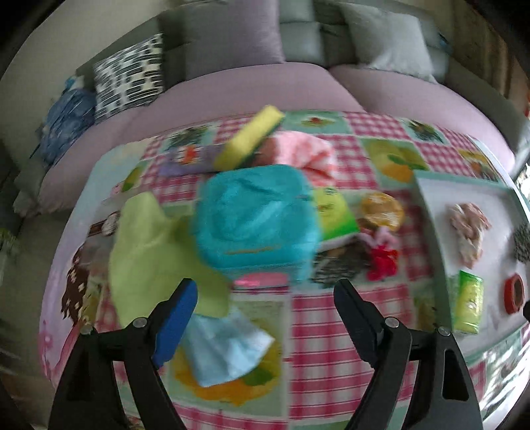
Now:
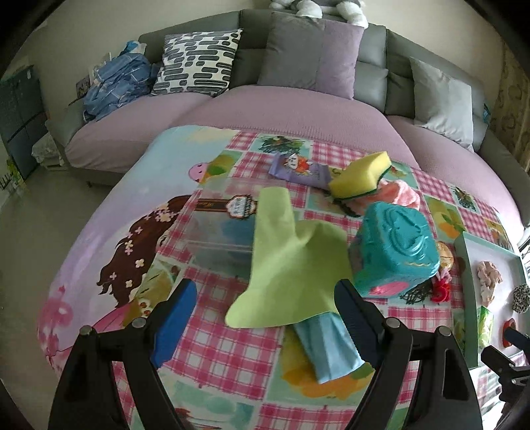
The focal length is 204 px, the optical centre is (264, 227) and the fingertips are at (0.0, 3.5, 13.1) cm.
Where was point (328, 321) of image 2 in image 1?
[193, 323]
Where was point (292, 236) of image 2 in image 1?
[140, 241]
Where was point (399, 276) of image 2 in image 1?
[234, 269]
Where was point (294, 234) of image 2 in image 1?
[144, 238]
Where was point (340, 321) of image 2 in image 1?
[205, 322]
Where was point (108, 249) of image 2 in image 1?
[63, 281]
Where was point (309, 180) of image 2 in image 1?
[197, 168]
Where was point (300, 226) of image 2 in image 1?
[165, 224]
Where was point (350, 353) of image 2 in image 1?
[221, 356]
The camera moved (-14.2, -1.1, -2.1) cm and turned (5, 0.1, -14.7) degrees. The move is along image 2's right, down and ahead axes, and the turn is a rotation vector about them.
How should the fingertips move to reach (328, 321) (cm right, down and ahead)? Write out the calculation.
Match in image 1: (193, 323)
Lens distortion: too large to triangulate
Depth ~ 16.9 cm
Right of the camera ~ 6.0 cm
Down from the camera ~ 8.7 cm
Offset = (right, down, depth) - fingertips = (6.0, 8.7, 16.9) - (0.0, 3.5, 13.1) = (6.0, 5.2, 3.8) cm
Is that point where the fingertips would close? no
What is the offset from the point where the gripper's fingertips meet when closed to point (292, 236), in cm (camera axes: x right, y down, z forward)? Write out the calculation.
Match in image 1: (140, 241)
Lens distortion: too large to triangulate
Depth ~ 18.0 cm
Right of the camera = (x - centre x) * depth / focal length = (292 - 264) * 18.0 / 204 = 2.5 cm
Down from the camera = (y - centre y) * depth / focal length = (236 - 227) * 18.0 / 204 = 0.8 cm
Offset = (right, down, depth) - fingertips = (2.5, 0.8, 18.0) - (0.0, 3.5, 13.1) = (2.5, -2.7, 4.9) cm
Is that point where the fingertips would close? no
